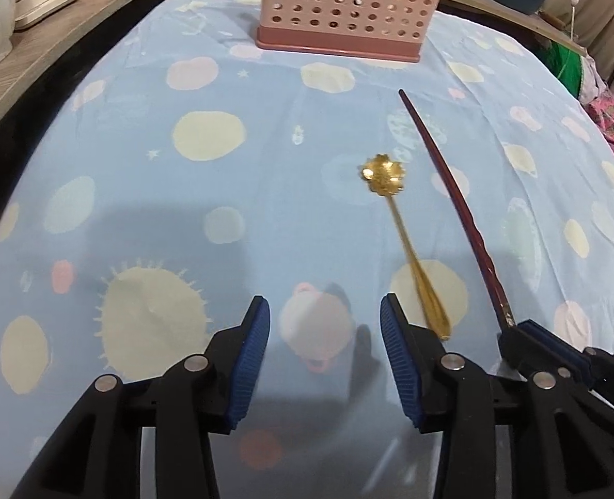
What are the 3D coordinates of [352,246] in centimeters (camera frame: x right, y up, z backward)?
(2.5, 0.2, -17.4)

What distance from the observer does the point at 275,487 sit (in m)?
0.112

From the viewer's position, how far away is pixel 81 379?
123mm

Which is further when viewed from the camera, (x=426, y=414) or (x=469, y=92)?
(x=469, y=92)

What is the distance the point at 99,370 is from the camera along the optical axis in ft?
0.419

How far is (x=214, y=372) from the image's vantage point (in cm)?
7.8

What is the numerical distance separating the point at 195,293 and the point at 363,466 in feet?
0.382

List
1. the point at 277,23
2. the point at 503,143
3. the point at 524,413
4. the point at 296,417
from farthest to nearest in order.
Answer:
the point at 277,23, the point at 503,143, the point at 296,417, the point at 524,413

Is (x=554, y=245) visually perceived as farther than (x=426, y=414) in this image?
Yes

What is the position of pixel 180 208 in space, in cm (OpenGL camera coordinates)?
(-7.5, 2.3, -17.6)

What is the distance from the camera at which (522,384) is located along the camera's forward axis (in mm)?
69

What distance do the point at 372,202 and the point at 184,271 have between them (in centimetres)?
11.6

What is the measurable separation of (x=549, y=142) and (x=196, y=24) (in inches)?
16.84

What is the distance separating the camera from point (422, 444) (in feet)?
0.407

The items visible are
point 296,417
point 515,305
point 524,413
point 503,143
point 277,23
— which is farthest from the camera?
point 277,23

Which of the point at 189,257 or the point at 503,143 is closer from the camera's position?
the point at 189,257

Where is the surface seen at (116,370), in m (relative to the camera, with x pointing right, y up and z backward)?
(-0.094, -0.062, -0.129)

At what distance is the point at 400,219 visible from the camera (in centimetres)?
18.6

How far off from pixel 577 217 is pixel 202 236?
0.964 ft

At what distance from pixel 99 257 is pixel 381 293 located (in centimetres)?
15.9

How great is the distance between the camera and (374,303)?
0.159 m

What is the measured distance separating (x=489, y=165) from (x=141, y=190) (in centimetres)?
25.6

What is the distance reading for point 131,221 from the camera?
0.169 meters
